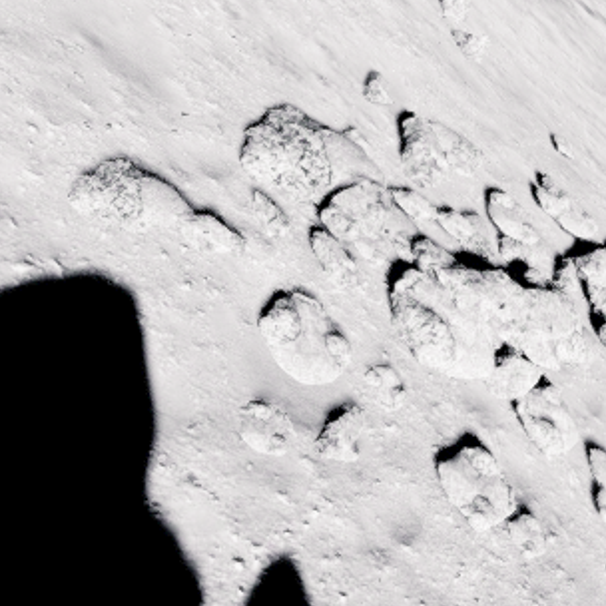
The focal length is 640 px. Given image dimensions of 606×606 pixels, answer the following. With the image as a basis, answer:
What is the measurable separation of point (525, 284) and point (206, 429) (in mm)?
5517

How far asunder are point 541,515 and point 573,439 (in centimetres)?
127

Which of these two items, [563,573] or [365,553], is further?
[563,573]

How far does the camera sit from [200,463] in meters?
4.87

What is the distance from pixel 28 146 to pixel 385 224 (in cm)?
404

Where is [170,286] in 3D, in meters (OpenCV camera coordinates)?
(-1.16, -0.09, 5.79)

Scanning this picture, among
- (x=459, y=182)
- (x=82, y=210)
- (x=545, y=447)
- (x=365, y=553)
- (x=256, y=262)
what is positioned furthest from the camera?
(x=459, y=182)

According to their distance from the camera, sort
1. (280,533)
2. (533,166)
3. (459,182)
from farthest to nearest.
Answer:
(533,166) > (459,182) > (280,533)

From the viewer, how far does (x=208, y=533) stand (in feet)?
14.9

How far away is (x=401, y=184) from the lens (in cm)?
910

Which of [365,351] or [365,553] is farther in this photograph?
[365,351]

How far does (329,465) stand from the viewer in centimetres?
554

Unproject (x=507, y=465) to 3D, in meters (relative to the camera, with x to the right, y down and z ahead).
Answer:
(2.30, 1.85, 6.88)

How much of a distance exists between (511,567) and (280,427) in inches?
112

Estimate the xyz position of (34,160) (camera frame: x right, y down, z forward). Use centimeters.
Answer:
(-227, -114, 582)

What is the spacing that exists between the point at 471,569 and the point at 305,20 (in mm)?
8132

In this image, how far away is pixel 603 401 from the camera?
8745mm

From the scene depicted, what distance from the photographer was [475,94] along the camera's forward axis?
12153 mm

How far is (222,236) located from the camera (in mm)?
6322

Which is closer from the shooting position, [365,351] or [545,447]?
[365,351]

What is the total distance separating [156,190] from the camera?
6.21 metres

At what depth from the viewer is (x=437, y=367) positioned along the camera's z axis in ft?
23.1

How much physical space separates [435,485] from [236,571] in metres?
2.44
